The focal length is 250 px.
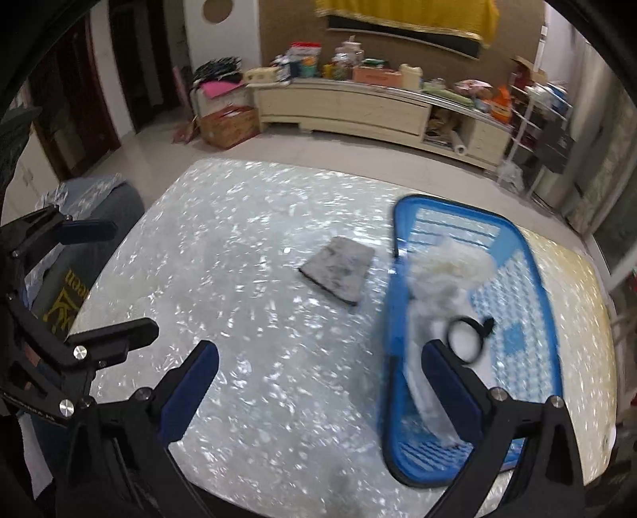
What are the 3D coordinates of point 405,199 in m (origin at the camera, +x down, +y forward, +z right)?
(-0.074, 0.236, 0.089)

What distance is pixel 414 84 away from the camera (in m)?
1.049

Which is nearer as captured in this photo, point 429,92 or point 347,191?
point 347,191

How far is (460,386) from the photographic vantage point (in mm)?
69

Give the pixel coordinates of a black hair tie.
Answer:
[464,339]

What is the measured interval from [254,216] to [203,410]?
12.40 inches

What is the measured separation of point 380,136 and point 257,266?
1429 mm

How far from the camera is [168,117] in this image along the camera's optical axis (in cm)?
212.7

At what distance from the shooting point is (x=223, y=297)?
318 millimetres

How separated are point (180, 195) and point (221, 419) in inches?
17.70

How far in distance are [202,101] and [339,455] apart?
77.72 inches

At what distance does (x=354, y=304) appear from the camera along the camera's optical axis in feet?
1.006

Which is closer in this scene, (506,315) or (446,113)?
(506,315)

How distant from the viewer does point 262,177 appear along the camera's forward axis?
0.478 metres

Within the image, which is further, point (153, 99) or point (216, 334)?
point (153, 99)

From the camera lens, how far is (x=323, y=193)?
0.445 m

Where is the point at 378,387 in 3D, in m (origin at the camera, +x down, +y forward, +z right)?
(0.133, 0.254, 0.067)

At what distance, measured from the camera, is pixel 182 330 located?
0.288 metres
